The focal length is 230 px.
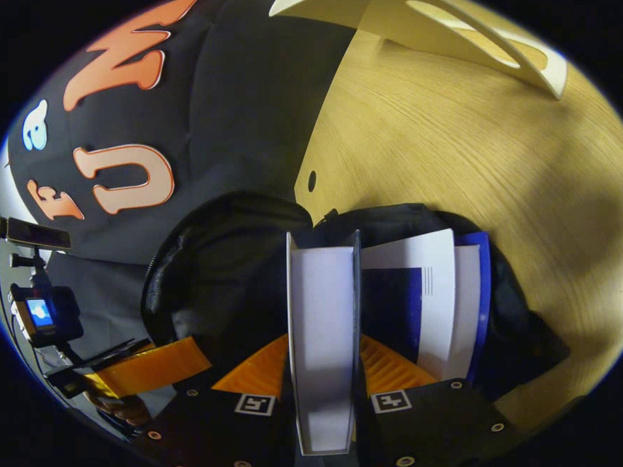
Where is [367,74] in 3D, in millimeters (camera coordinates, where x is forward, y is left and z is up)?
(274, -88, 295)

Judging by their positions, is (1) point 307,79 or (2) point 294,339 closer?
(2) point 294,339

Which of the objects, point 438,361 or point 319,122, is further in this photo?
point 319,122

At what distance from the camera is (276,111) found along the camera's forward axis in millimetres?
470

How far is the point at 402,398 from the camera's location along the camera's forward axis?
5.8cm

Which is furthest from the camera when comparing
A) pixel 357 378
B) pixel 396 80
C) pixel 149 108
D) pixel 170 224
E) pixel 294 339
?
pixel 170 224

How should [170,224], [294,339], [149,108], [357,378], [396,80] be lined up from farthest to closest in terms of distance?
1. [170,224]
2. [149,108]
3. [396,80]
4. [294,339]
5. [357,378]

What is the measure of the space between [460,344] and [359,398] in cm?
7.7

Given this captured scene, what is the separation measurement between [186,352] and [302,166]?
61.2cm

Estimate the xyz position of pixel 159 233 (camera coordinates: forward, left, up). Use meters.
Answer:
(0.711, 0.565, 0.008)

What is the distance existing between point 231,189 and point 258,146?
0.182 metres

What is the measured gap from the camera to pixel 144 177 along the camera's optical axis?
49.9 centimetres

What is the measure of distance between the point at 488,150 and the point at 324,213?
354 millimetres

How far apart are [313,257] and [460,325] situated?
0.098m

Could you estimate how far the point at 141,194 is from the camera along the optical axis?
54.0cm

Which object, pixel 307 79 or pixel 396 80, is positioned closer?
pixel 396 80

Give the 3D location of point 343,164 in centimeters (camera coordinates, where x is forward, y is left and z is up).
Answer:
(37.4, -5.4, 13.5)

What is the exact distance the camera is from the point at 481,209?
0.131 metres

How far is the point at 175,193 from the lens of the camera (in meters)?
0.589

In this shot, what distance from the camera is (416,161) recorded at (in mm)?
200

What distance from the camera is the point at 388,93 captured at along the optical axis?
0.757 feet

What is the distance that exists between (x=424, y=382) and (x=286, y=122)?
0.597 meters

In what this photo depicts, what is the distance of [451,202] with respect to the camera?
0.527 feet
